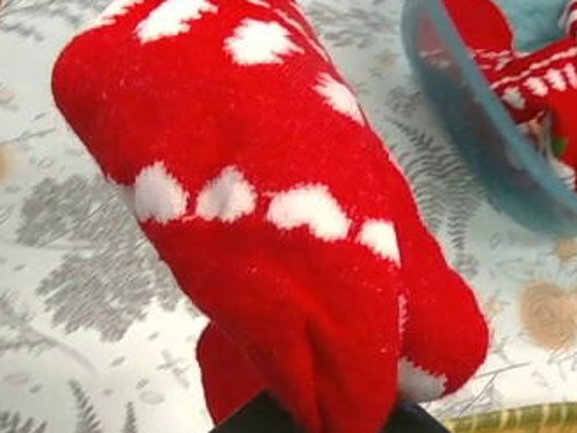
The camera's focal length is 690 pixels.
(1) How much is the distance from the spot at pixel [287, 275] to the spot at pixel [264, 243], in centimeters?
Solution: ~0.5 cm
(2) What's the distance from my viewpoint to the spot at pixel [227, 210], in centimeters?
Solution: ~9.2 cm
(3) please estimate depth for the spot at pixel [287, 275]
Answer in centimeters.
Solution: ~8.7 cm
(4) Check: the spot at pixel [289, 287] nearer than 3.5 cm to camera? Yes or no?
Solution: no
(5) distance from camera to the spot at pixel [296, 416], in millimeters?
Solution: ~88 mm
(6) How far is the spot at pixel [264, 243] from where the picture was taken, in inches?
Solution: ~3.5 in
